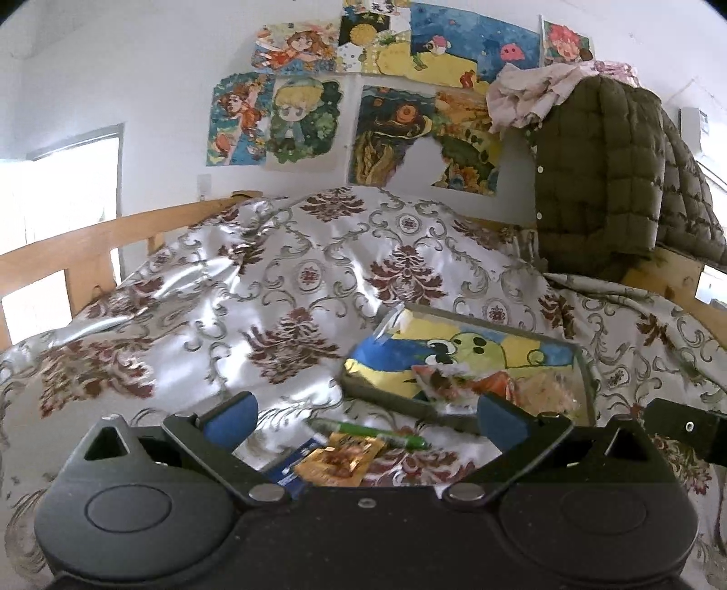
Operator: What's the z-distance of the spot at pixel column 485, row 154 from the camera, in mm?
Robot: Approximately 1071 mm.
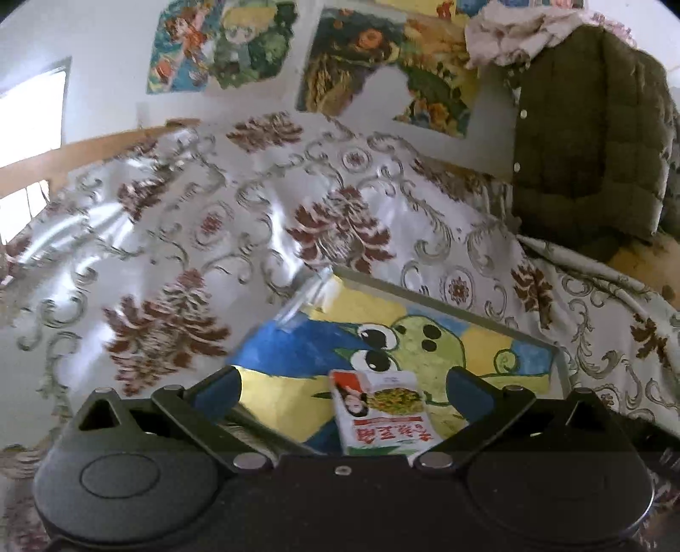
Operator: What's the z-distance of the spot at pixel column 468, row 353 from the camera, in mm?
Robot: Approximately 379 mm.
